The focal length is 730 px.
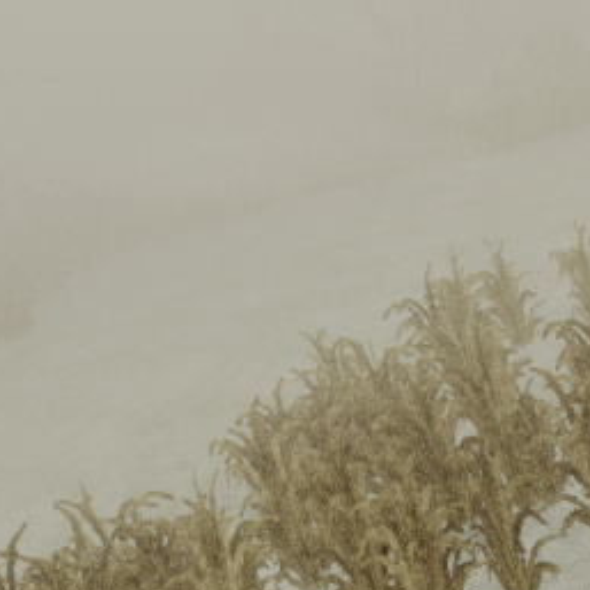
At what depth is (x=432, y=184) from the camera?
27.1 metres

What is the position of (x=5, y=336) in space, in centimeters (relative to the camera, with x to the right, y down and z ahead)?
(-972, 134, 2920)

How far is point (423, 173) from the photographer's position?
1203 inches

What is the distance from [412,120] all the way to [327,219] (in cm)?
1270

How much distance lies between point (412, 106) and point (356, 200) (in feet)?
46.6

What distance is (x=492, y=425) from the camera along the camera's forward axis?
6.54 m

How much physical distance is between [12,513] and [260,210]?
26.3 metres

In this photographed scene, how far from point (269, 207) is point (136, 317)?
15.9 meters

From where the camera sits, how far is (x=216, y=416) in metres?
13.8

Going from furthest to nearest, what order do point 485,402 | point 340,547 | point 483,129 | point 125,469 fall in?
point 483,129 > point 125,469 > point 485,402 > point 340,547

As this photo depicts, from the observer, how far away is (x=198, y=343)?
19.2 metres

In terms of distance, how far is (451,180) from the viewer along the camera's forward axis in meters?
26.5

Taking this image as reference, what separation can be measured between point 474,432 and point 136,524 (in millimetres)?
4035

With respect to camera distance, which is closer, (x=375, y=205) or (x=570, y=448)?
(x=570, y=448)

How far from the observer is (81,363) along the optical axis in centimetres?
2204

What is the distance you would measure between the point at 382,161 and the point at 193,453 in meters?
20.9

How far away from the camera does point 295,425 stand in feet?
26.5

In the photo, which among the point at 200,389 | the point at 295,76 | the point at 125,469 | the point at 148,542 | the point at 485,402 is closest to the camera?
the point at 485,402

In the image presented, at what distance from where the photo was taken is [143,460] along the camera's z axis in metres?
13.3

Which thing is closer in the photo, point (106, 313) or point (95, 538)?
point (95, 538)

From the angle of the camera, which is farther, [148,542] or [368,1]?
[368,1]
